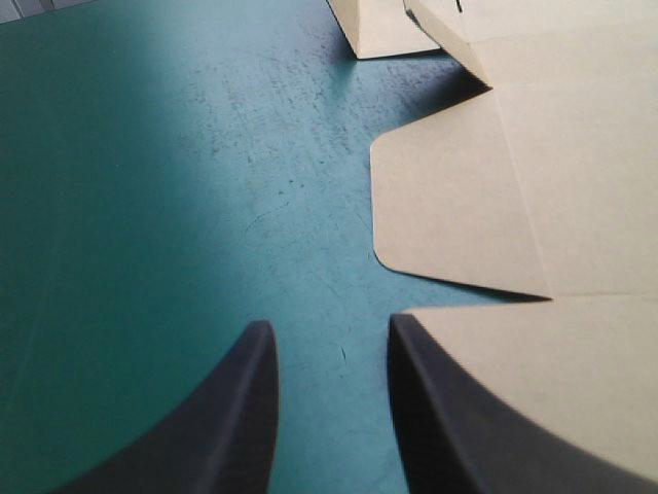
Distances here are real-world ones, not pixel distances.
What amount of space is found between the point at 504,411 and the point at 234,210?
310 millimetres

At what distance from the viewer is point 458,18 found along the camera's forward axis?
1.728 ft

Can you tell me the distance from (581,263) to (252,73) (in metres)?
0.337

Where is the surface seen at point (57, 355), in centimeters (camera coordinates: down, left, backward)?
(7.9, 15.8, -30.3)

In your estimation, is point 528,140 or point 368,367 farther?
point 528,140

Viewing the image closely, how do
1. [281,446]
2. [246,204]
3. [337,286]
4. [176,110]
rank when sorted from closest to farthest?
[281,446]
[337,286]
[246,204]
[176,110]

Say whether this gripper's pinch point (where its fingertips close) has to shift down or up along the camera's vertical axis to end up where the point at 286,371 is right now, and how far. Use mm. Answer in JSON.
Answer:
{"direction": "down", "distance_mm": 51}

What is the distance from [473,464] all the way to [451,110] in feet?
1.284

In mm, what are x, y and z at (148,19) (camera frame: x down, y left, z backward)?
(-236, 205, -597)

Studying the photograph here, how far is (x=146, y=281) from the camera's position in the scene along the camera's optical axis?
0.334 metres

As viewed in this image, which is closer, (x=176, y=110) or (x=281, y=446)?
(x=281, y=446)

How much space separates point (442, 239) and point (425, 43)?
25.0 cm

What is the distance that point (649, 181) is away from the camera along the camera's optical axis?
348mm

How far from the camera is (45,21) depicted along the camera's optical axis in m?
0.619

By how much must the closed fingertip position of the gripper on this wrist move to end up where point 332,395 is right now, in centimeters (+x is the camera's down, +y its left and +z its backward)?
(6.0, -0.2, -14.9)

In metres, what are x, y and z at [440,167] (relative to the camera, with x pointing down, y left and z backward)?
(-0.041, -0.086, -0.379)

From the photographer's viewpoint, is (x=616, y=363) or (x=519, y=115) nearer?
(x=616, y=363)

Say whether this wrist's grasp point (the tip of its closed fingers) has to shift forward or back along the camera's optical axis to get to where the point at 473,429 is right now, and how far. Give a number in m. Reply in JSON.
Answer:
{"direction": "back", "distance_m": 0.048}

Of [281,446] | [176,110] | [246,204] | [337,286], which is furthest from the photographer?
[176,110]

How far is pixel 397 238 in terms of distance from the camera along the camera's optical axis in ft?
1.104

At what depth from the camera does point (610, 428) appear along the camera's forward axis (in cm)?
24.5

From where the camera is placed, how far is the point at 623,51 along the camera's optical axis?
455 millimetres

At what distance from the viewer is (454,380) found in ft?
0.283

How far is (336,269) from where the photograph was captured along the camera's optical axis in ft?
1.065

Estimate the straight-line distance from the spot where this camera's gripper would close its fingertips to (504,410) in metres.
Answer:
0.050

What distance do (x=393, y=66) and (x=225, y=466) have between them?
0.453 metres

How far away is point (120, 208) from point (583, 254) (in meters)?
0.321
